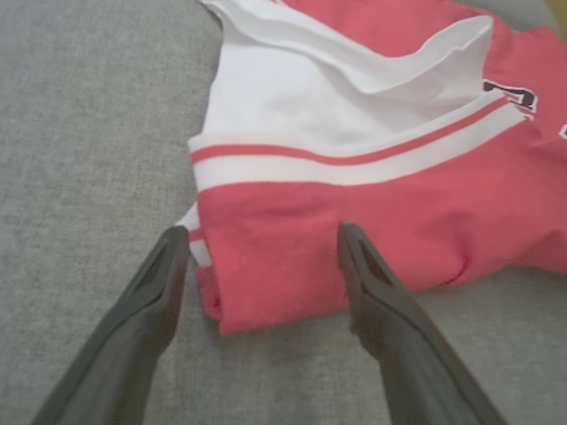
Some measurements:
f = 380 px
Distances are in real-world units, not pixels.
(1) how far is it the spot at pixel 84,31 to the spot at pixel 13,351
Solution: Best guess: 0.12 m.
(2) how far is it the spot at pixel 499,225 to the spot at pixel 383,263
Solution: Best guess: 0.07 m.
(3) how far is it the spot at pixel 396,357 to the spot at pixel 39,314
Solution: Best guess: 0.08 m.
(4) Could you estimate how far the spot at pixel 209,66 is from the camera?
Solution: The depth is 0.16 m.
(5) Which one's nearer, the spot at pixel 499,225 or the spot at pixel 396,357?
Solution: The spot at pixel 396,357.
